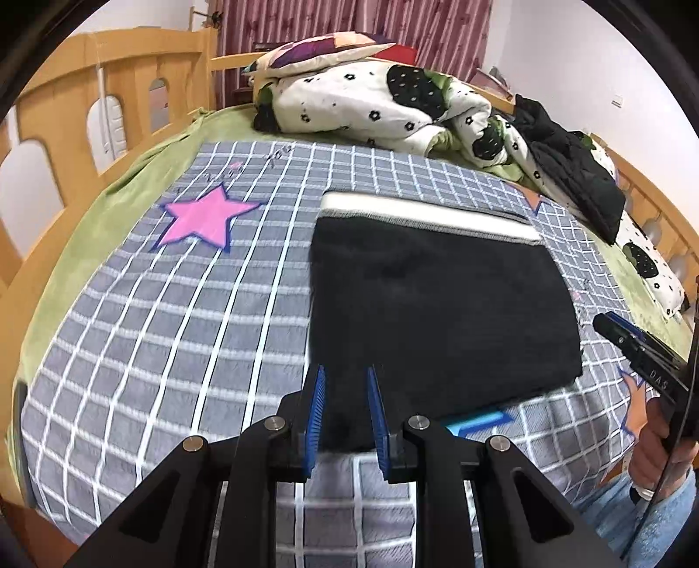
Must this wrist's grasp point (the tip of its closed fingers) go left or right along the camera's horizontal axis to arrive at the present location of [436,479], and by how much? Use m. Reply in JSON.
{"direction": "right", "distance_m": 0.022}

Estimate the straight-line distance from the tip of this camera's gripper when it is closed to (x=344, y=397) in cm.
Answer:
5.5

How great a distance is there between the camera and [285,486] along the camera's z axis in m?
0.150

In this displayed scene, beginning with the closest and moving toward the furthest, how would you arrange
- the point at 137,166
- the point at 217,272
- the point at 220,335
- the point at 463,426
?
the point at 463,426 → the point at 220,335 → the point at 217,272 → the point at 137,166

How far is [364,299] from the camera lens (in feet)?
0.765

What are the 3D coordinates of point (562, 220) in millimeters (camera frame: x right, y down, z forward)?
(579, -220, 517)

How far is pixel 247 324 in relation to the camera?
0.240 metres

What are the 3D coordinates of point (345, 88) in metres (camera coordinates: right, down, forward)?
(0.002, -0.494, 0.471)

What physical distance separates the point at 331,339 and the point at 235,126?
796 mm

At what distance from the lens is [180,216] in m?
0.333

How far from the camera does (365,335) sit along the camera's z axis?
21.0 centimetres

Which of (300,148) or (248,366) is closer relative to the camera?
(248,366)

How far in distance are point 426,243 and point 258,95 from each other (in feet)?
2.262

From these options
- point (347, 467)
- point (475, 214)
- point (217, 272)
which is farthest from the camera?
point (475, 214)

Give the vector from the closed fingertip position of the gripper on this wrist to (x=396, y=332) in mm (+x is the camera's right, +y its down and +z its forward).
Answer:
(42, -11, 83)

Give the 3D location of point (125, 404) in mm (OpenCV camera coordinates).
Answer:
(-187, 86, 160)

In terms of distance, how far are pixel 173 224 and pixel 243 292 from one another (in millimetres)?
184

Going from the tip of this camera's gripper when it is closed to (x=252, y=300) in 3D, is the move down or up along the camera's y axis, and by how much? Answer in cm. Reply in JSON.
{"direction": "up", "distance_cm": 3.8}

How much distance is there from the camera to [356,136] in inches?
23.01

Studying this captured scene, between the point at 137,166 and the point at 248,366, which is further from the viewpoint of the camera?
the point at 137,166

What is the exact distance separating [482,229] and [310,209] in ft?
0.785

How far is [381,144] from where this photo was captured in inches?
23.46

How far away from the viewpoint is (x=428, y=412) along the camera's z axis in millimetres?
172

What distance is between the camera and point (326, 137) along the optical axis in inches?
23.45

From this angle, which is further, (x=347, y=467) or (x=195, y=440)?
(x=347, y=467)

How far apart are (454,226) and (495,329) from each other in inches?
5.66

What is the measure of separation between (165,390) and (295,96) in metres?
0.651
